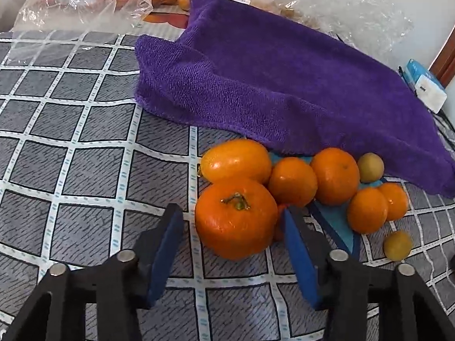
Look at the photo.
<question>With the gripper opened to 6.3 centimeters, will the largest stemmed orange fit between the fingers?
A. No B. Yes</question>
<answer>B. Yes</answer>
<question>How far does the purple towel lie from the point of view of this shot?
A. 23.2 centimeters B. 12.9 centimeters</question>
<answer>A. 23.2 centimeters</answer>
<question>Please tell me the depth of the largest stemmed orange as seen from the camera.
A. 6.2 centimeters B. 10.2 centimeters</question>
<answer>B. 10.2 centimeters</answer>
